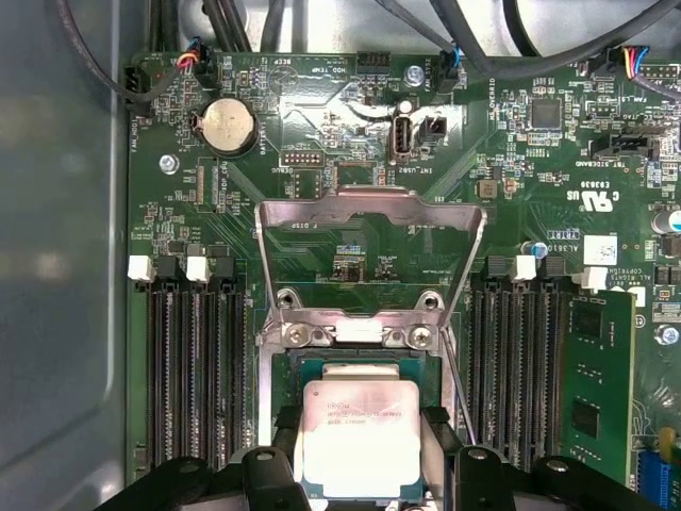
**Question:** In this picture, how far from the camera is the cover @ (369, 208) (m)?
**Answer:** ~0.108 metres

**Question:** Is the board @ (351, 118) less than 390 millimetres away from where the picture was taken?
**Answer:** Yep

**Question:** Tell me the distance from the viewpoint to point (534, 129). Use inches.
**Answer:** ~6.4 inches

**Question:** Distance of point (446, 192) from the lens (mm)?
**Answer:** ~163 millimetres

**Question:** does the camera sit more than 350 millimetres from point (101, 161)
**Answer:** Nope

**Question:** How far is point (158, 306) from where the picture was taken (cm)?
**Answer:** ~16.1 centimetres

